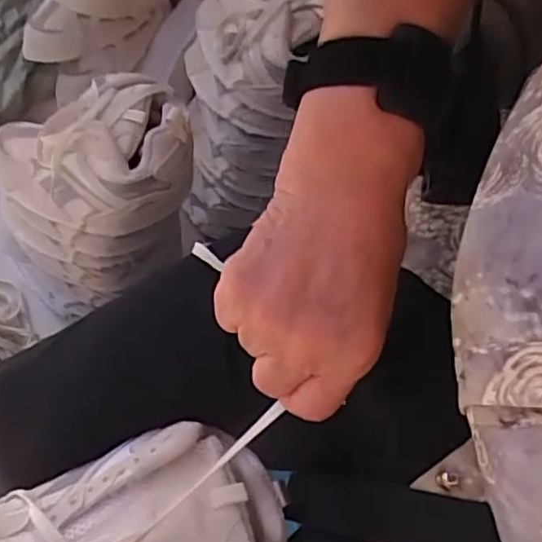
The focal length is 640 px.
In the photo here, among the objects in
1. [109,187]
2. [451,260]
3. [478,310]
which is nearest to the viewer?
[478,310]

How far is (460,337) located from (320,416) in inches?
3.20

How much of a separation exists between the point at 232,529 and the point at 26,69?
0.818 metres

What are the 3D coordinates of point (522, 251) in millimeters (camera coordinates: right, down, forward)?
(85, -6, 227)

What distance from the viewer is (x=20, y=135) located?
0.619 m

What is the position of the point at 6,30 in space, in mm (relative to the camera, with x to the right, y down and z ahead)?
(-403, -364, 969)

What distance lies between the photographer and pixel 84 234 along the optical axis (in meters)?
0.565

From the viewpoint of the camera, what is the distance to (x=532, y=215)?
0.227 metres

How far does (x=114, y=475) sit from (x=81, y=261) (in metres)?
0.298

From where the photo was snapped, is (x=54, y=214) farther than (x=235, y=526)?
Yes

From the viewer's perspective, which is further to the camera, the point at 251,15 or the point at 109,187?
the point at 251,15

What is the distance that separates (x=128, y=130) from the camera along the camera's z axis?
1.782ft

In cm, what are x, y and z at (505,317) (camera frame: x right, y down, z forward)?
(7.8, 1.6, 22.3)

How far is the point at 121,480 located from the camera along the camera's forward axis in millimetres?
355

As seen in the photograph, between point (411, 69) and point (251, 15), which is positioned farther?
point (251, 15)

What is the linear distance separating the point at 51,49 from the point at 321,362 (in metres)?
0.704

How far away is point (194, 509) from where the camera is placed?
34.9 cm

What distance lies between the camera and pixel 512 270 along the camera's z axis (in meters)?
0.228

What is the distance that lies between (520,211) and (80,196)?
41.1 centimetres

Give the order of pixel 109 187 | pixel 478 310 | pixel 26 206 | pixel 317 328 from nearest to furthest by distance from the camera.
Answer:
1. pixel 478 310
2. pixel 317 328
3. pixel 109 187
4. pixel 26 206

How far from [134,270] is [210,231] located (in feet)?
0.741

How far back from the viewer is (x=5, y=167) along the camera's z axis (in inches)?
24.08

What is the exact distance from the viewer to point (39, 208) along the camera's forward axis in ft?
1.925
